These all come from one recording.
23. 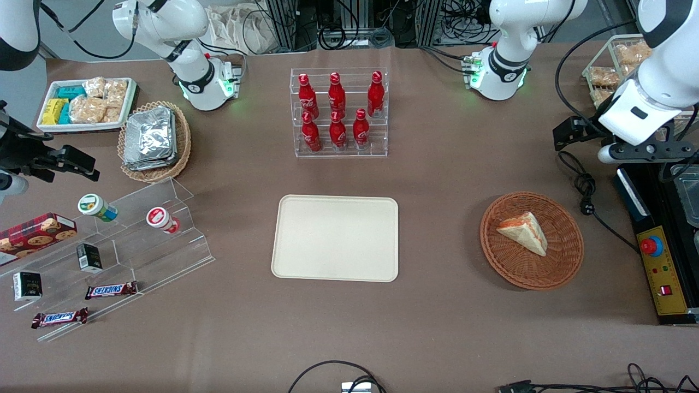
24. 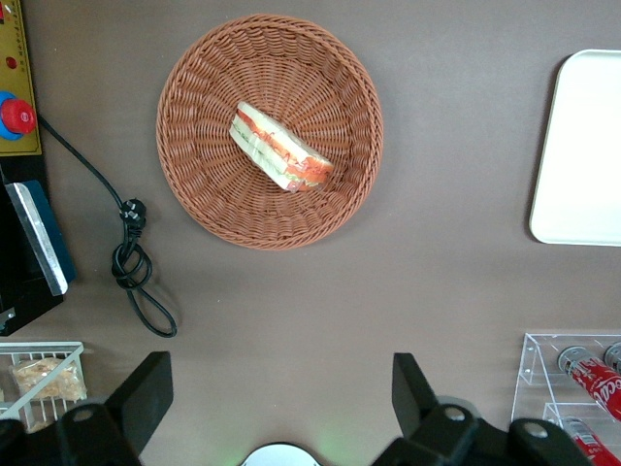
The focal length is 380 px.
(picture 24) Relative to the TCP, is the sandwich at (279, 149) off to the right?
No.
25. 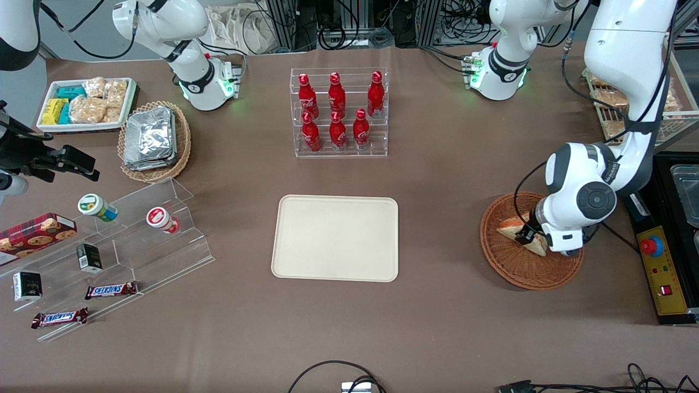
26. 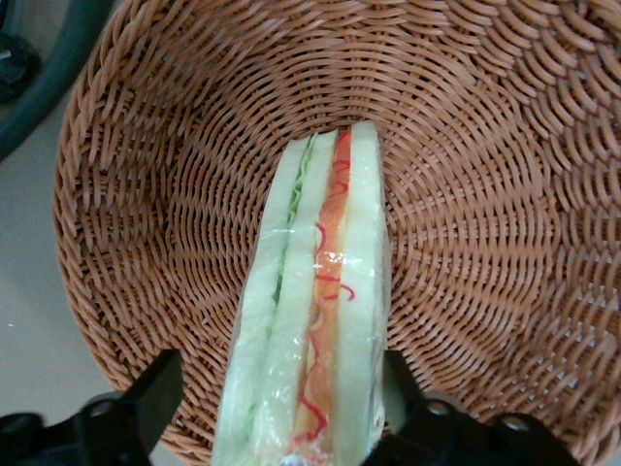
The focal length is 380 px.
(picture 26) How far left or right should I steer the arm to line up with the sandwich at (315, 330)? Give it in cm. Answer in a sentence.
The lateral move that lines the hand up with the sandwich at (315, 330) is 1.3 centimeters right.
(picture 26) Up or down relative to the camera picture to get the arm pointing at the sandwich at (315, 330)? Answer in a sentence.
Aiming the end effector at the sandwich at (315, 330) requires, in the camera image, a move up.
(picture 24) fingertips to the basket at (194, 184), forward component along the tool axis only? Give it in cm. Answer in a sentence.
The remaining forward travel before the fingers are even with the basket at (194, 184) is 37.7 centimeters.
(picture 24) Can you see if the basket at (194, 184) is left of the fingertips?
Yes.
